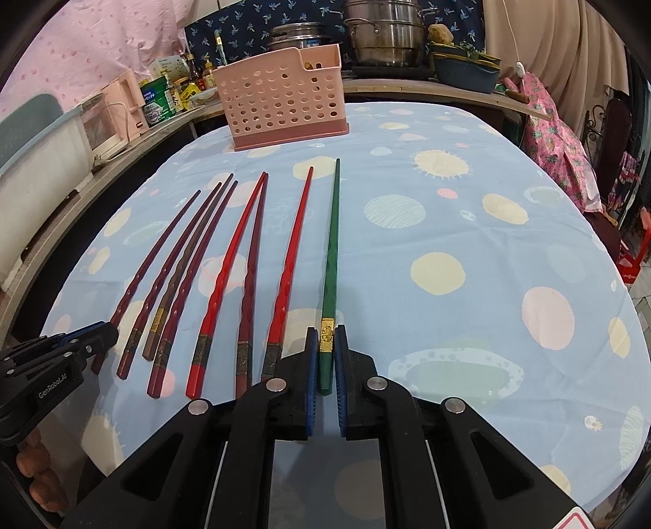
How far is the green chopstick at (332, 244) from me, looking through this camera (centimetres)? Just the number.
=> 17.2
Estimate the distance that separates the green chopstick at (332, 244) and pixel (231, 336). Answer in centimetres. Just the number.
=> 8.9
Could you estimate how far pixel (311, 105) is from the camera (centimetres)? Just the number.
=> 29.4
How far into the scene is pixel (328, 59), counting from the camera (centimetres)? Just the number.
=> 27.8
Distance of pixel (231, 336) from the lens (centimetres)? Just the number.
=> 13.8
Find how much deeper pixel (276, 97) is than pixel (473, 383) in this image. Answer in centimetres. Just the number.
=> 18.6
